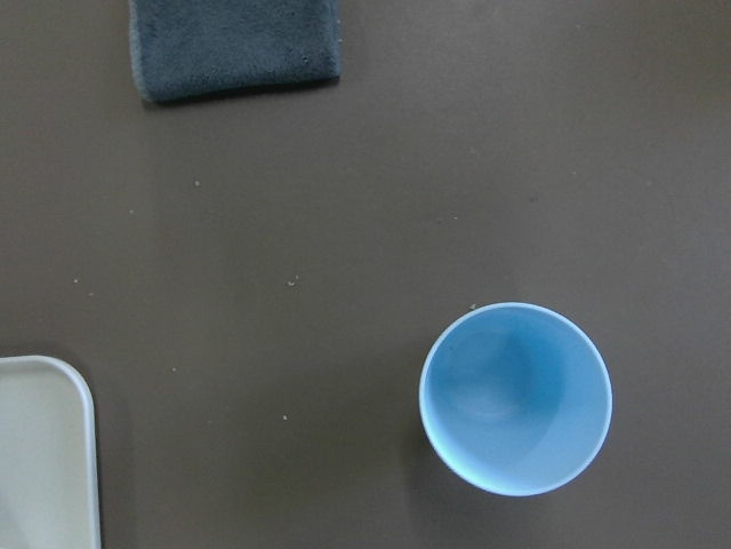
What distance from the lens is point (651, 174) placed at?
294 mm

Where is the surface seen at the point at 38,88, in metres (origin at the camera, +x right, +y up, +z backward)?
(-0.210, 0.118, -0.336)

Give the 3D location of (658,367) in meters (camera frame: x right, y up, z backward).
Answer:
(0.159, -0.052, -0.288)

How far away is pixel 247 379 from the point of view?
311 millimetres

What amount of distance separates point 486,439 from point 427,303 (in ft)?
0.261

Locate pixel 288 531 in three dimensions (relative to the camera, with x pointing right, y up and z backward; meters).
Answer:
(-0.045, -0.148, -0.303)

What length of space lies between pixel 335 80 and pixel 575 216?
0.527 feet

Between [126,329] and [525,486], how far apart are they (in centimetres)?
24.1

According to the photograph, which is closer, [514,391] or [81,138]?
[514,391]

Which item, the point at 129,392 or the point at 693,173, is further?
the point at 129,392

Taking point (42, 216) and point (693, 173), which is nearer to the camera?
point (693, 173)

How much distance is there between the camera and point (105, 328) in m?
0.322

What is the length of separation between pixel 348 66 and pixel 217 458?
0.801ft

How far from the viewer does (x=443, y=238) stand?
30.4cm

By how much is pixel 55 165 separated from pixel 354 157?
7.47 inches

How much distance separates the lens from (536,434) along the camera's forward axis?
0.859 feet

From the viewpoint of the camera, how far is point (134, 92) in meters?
0.329

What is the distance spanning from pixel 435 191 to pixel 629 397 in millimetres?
156

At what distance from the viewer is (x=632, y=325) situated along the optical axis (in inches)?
11.44

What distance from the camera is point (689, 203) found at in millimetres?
291

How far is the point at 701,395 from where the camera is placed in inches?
11.20
